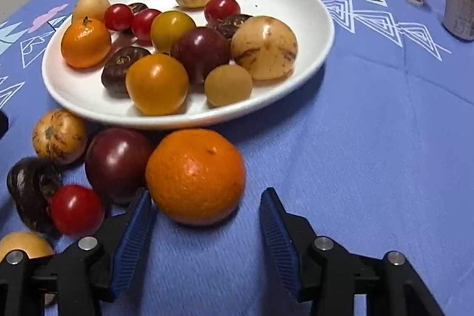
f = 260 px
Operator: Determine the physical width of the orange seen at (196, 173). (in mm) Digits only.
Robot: 46
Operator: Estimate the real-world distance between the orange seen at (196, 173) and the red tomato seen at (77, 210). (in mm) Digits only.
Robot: 64
